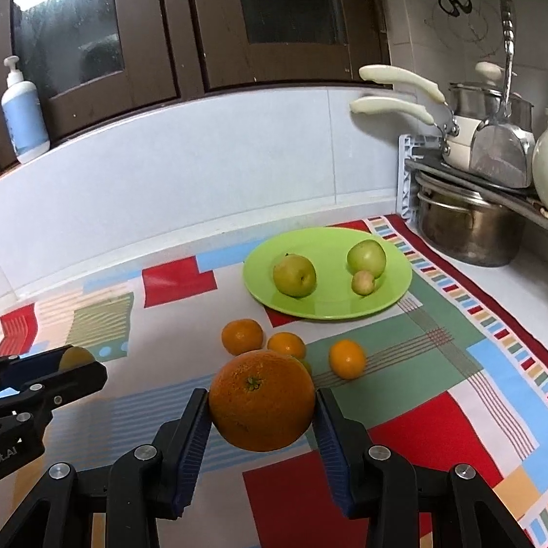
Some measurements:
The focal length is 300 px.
Which way, left or right, should the view swing so the shot moves off the green apple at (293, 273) and onto the soap bottle at (33, 136)?
A) left
B) right
A)
Suppose the photo is turned upside down. Does the green apple end up nearer the top than the orange at (261, 396)?
A) no
B) yes
A)
If y counts upward from the bottom of the image, does max(y of the green apple, y of the orange at (261, 396)) equal the y of the green apple?
A) yes
B) no
A)
In the camera view, does sliding the soap bottle at (33, 136) toward the green apple mean moving it right or left?
A) right
B) left
A)
Suppose a sound pulse were emitted from the camera. Which would it hit later, the soap bottle at (33, 136) or the orange at (261, 396)?
A) the soap bottle
B) the orange
A)
